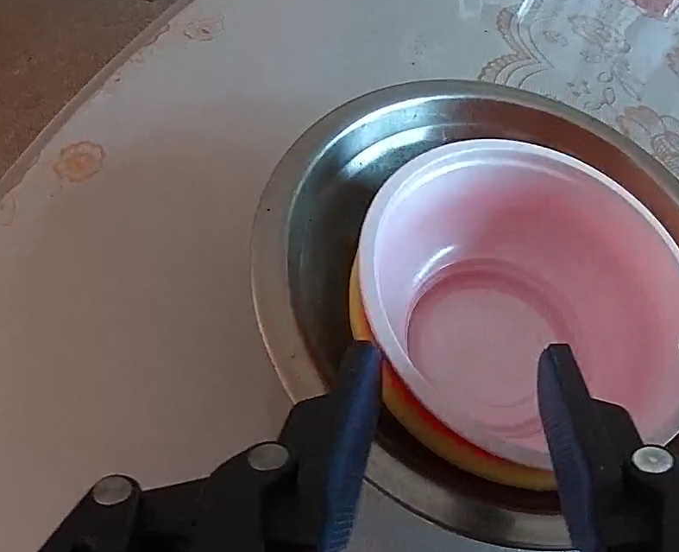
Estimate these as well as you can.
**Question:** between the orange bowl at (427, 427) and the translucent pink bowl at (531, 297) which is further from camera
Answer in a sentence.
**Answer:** Between the orange bowl at (427, 427) and the translucent pink bowl at (531, 297), the one lying at greater depth is the translucent pink bowl.

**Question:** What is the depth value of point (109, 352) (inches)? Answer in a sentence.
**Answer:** From the viewpoint of this photo, point (109, 352) is 7.1 in away.

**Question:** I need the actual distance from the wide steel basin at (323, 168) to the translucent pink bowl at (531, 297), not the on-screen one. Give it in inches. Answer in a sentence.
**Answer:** The direct distance between the wide steel basin at (323, 168) and the translucent pink bowl at (531, 297) works out to 3.6 in.

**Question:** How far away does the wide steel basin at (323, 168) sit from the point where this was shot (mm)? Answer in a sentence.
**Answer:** The estimated depth of the wide steel basin at (323, 168) from the camera is 169 mm.

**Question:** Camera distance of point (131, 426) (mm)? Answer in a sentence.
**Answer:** The camera sees point (131, 426) at a depth of 167 mm.

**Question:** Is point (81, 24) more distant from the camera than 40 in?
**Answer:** Yes

